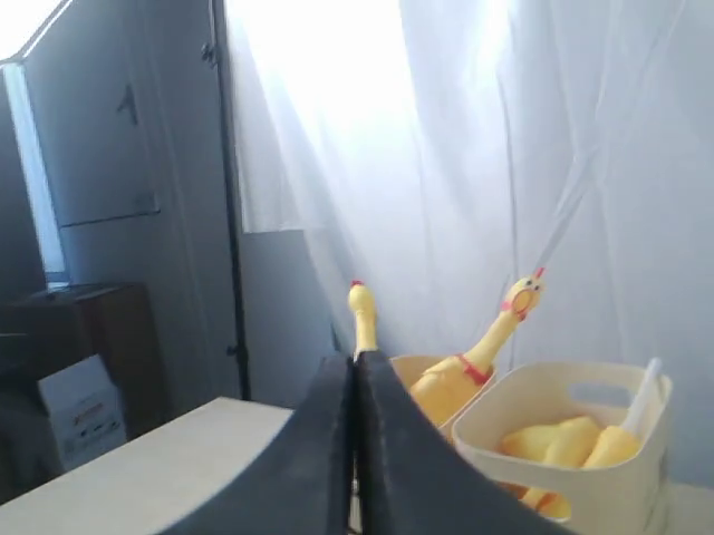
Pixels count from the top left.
Estimate the real-world distance between the cardboard box seen at (x=73, y=412) and the white tube seen at (x=646, y=390). No need to be exact.
~1.8 meters
Depth to the white tube seen at (x=646, y=390), please. No need to be exact.
~0.6 meters
What's the distance to point (x=479, y=275) from the camera position? No need to be exact.
~0.9 meters
Point (x=147, y=427) to point (x=479, y=275), how far? No need to be exact.
~1.8 meters
Depth reading at the cardboard box seen at (x=73, y=412)? No need to be exact.
~1.9 meters
Camera distance of point (x=105, y=343)? No need to be exact.
~2.1 meters
What's the camera depth reading for point (x=147, y=427)? No need to be exact.
~2.2 meters
i need the depth for point (x=39, y=217)
No need to be exact.
~2.6 meters
